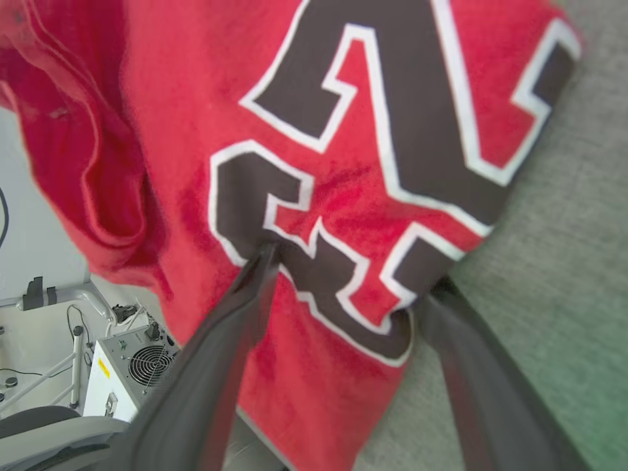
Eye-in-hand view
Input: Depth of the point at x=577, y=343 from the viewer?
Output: The camera is 65 millimeters from the point at x=577, y=343.
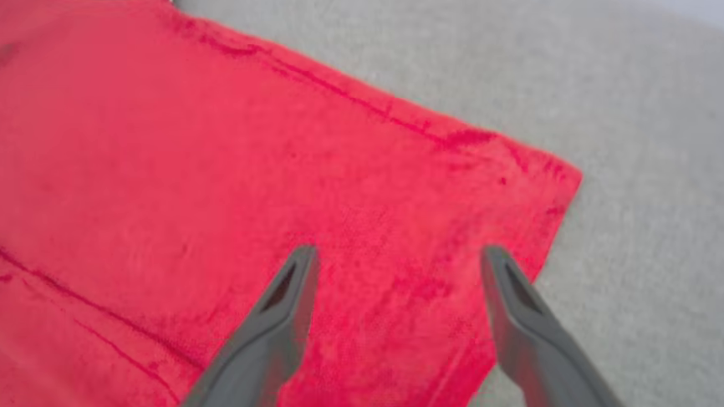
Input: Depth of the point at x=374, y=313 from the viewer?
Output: The camera is 183 millimeters from the point at x=374, y=313.
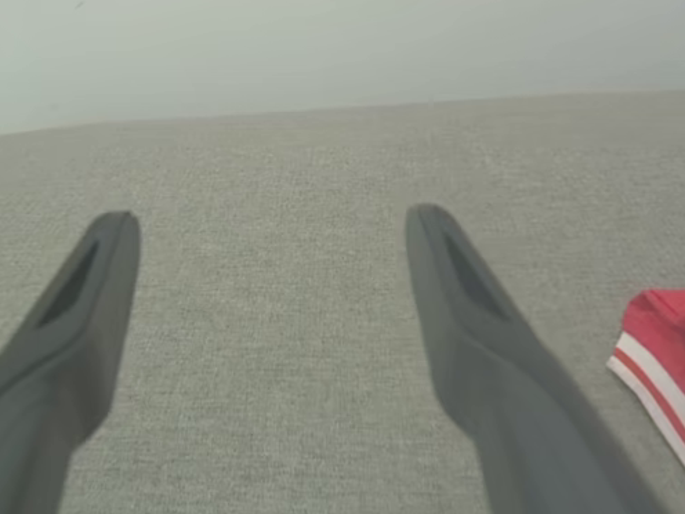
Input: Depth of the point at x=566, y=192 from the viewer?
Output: The camera is 354 millimeters from the point at x=566, y=192.
